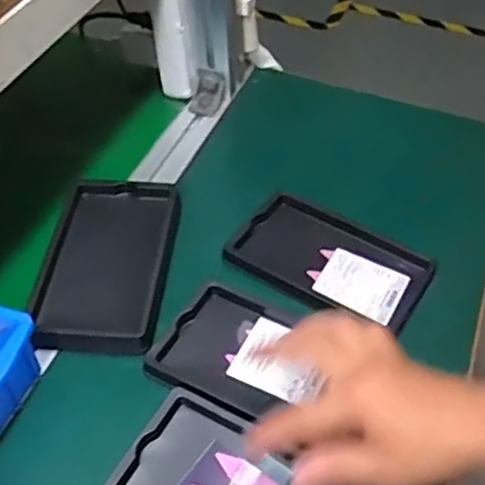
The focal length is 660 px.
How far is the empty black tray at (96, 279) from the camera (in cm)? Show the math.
Opposite edges: (105, 181), (105, 354)
Actual span ≈ 13.9 cm
Apparent span = 354 - 181 = 173 px
Depth = focal length × actual span / apparent span = 660 × 13.9 / 173 = 53.0 cm
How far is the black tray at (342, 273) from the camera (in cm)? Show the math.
Opposite edges: (245, 224), (417, 305)
Actual span ≈ 16.3 cm
Apparent span = √((417 - 245)² + (305 - 224)²) = 190 px
Depth = focal length × actual span / apparent span = 660 × 16.3 / 190 = 56.6 cm
